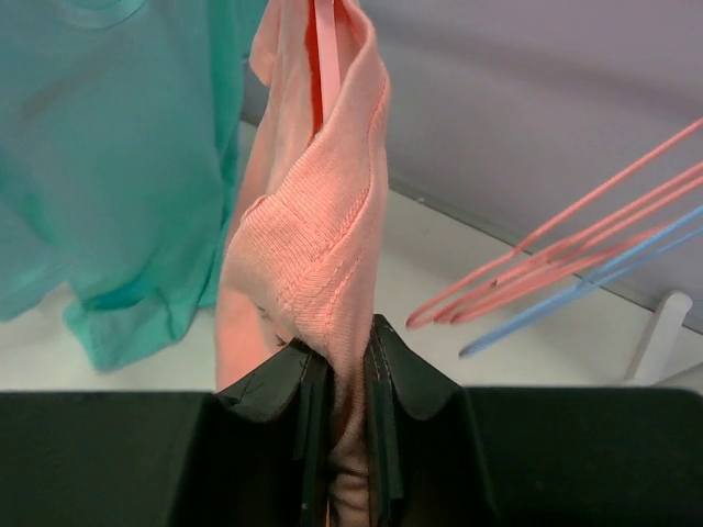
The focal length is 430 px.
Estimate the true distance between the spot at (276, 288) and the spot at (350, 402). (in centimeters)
3.3 cm
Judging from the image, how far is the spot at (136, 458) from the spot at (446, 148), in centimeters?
63.0 cm
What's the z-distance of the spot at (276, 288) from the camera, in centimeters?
10.3 cm
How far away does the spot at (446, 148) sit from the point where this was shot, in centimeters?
61.5 cm
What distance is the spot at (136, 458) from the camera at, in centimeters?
3.0 cm
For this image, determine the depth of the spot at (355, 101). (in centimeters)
12.2 cm
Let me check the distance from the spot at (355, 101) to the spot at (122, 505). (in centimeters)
11.3 cm
